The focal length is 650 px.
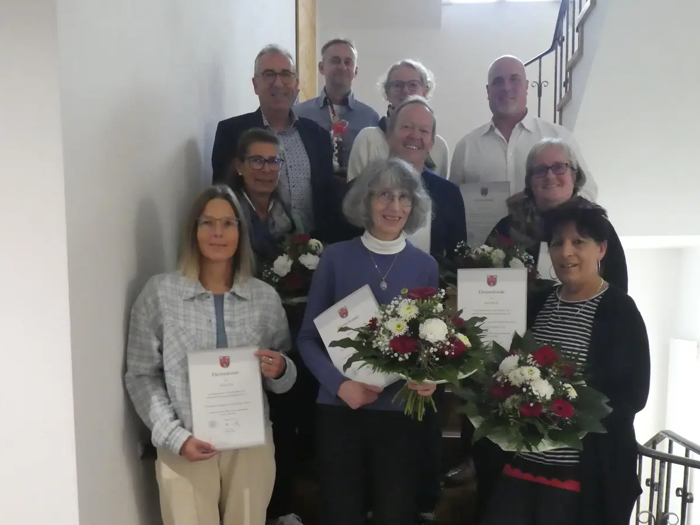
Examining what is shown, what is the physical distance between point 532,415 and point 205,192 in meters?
1.31

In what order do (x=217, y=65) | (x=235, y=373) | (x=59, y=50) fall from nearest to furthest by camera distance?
1. (x=59, y=50)
2. (x=235, y=373)
3. (x=217, y=65)

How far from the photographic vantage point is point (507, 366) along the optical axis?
1941 millimetres

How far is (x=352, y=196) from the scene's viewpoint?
2.39 meters

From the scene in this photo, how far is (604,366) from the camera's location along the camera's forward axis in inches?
79.8

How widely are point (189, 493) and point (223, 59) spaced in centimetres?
258

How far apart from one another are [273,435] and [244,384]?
1.80ft

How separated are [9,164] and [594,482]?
1947 mm

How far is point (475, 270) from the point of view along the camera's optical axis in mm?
2201

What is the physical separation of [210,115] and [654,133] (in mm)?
2728

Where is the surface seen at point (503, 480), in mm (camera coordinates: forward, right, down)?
(2059, 491, 695)

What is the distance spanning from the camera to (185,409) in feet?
6.89

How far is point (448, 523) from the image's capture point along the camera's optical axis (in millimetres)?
2539

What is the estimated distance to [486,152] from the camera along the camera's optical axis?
3.34 meters

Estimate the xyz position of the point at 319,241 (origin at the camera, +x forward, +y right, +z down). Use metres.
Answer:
(2.87, -0.13, -0.09)

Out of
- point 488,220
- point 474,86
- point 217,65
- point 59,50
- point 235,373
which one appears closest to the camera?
point 59,50

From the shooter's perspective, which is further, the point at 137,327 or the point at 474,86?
the point at 474,86

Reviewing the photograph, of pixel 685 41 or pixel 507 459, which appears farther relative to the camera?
pixel 685 41

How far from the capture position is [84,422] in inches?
73.7

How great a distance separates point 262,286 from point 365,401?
22.0 inches

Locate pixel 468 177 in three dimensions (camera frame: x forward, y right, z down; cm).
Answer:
(338, 62, -44)

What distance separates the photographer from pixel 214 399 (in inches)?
81.5
